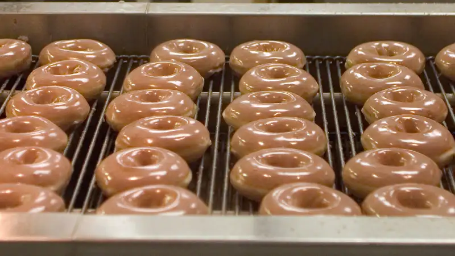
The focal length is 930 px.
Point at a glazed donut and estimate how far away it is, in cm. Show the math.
Position in the image: (154, 202)
Endpoints: (97, 209), (203, 202)
Apparent size = √((203 - 97)² + (209 - 202)²) = 106 px
Real size ≈ 8.8 cm
Depth = focal length · real size / apparent size = 930 · 8.8 / 106 = 77.2 cm
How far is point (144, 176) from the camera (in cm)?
80.6
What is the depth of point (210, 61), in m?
1.039
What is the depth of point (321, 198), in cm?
78.4
